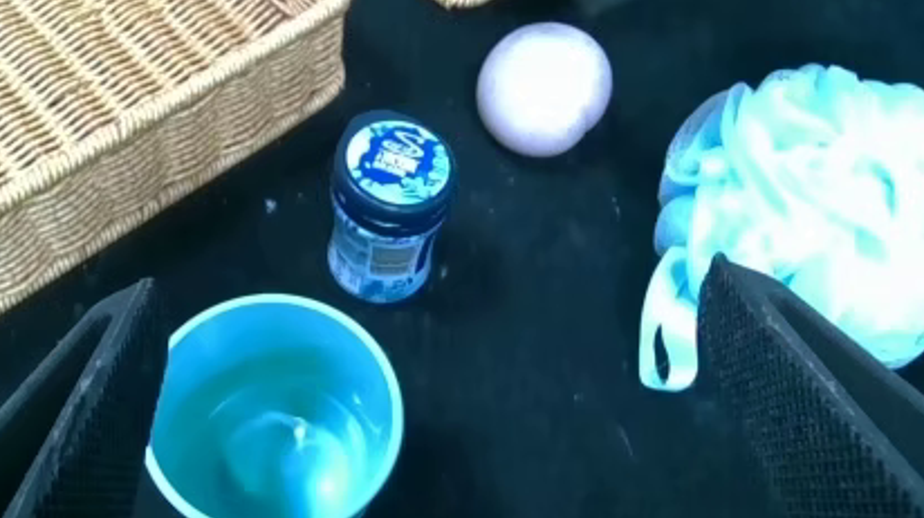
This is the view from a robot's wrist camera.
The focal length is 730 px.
1. How far is the small blue-lidded jar located at column 395, row 167 away from the teal cup located at column 276, row 440? Answer in a sentence.
A straight line from the small blue-lidded jar located at column 395, row 167 to the teal cup located at column 276, row 440 would be 12.2 centimeters long.
2. Determine whether the small blue-lidded jar is narrower than 6 centimeters.
Yes
